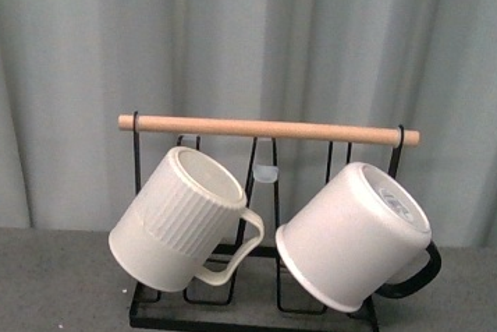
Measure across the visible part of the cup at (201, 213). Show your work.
True span ≈ 11.6 cm
Opposite edges: (149, 287), (230, 173)
Span in the image = √((230 − 149)² + (287 − 173)²) = 140 px
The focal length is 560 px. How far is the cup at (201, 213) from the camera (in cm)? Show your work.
Distance from the camera = focal length × true span / span in the image = 560 × 11.6 / 140 = 46.4 cm
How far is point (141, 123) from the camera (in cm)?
47.1
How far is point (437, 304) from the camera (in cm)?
54.3
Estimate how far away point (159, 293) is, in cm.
54.1
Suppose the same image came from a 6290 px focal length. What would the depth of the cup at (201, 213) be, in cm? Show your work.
Distance from the camera = focal length × true span / span in the image = 6290 × 11.6 / 140 = 521.2 cm
